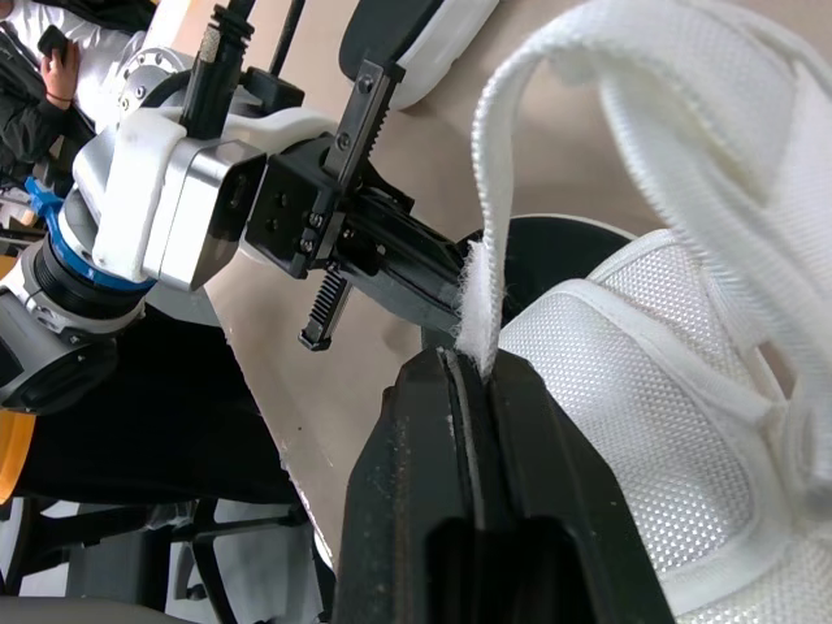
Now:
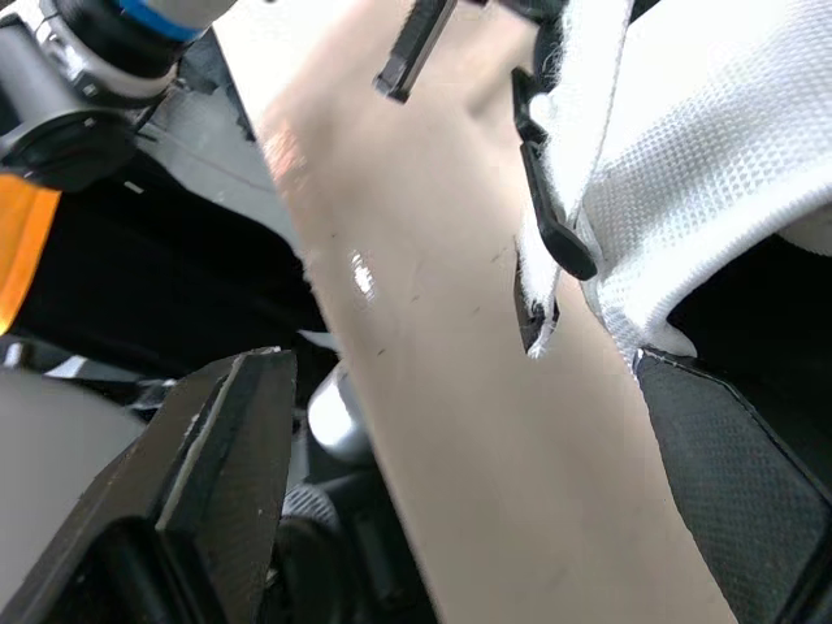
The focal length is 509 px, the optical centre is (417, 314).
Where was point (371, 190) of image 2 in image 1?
[324, 384]
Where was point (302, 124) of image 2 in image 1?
[257, 313]
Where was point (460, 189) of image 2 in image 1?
hidden
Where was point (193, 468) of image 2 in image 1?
on the gripper
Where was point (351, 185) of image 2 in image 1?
[307, 378]
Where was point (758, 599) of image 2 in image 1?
on the gripper
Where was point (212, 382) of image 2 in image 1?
on the gripper
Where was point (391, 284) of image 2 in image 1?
hidden
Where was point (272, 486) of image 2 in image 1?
on the gripper
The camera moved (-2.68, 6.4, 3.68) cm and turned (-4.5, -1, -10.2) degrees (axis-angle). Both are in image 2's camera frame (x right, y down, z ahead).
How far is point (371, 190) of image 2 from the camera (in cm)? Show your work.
Match in image 1: (324, 384)
Lens distortion: small
Without the rotation = (324, 384) rotated by (4.5, 1, 10.2) degrees = (326, 327)
Shift in y = 327 − 190 = 137 px
Pixels from centre = 327 − 314 = 13 px
Depth = (focal length × move down − pixels from centre × move ahead) ÷ shift = (509 × 6.4 − 13 × 3.68) ÷ 137 = (3257.6 − 47.84) ÷ 137 = 3209.76 ÷ 137 = 23.4 cm
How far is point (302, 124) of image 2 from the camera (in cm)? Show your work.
Match in image 1: (257, 313)
Lens distortion: small
Without the rotation = (257, 313) rotated by (4.5, 1, 10.2) degrees = (272, 246)
Shift in y = 246 − 124 = 122 px
Pixels from centre = 246 − 314 = -68 px
Depth = (focal length × move down − pixels from centre × move ahead) ÷ shift = (509 × 6.4 − (-68) × 3.68) ÷ 122 = (3257.6 − (-250.24)) ÷ 122 = 3507.84 ÷ 122 = 28.8 cm
